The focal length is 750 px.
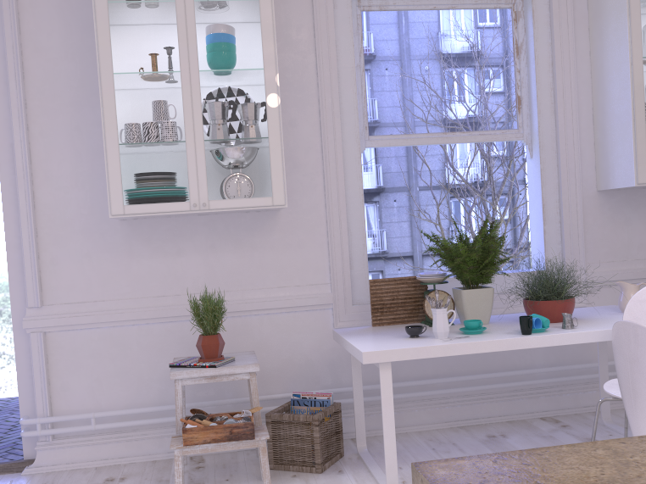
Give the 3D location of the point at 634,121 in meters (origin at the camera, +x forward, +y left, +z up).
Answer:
(3.84, -1.59, 0.62)

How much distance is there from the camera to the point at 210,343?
3400 millimetres

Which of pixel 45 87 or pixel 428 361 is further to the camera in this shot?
pixel 428 361

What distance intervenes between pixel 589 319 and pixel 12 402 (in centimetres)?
414

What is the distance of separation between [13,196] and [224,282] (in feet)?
3.74

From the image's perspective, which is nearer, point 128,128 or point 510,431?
point 128,128

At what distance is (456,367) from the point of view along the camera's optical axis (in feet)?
13.5

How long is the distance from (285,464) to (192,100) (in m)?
1.75

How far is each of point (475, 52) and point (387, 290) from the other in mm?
1516

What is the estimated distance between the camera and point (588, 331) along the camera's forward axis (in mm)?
3154

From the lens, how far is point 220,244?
392 cm

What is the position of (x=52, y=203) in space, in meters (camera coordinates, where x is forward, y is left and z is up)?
(3.79, 1.36, 0.19)

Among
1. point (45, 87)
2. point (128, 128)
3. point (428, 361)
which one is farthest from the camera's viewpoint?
point (428, 361)

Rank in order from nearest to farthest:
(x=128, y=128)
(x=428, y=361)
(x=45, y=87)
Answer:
(x=128, y=128), (x=45, y=87), (x=428, y=361)

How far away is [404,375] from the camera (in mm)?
4080

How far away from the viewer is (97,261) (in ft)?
12.6

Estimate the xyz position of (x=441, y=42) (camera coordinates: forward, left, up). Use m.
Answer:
(4.24, -0.66, 1.12)

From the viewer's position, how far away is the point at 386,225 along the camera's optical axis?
7480 millimetres

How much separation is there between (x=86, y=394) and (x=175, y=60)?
1.73 metres

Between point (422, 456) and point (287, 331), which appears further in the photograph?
point (287, 331)

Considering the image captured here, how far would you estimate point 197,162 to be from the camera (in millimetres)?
3511

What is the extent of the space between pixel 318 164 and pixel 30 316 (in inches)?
65.2

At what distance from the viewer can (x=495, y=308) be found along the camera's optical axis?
415cm
